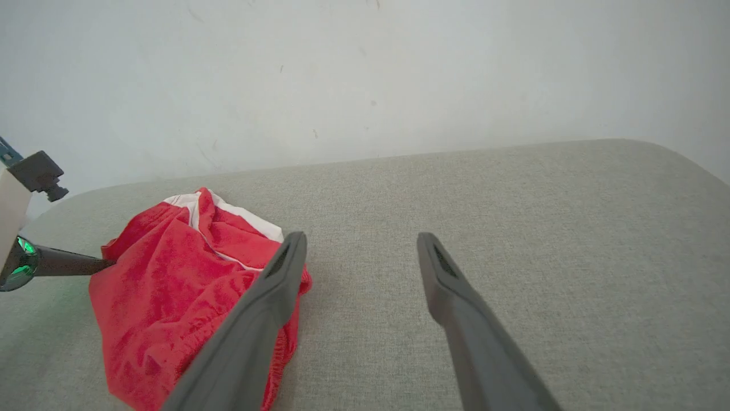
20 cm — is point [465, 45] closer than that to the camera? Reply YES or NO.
NO

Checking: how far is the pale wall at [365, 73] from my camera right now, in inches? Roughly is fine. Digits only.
19

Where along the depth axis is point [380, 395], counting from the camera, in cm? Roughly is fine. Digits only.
18

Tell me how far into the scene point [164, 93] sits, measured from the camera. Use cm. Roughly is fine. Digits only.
54

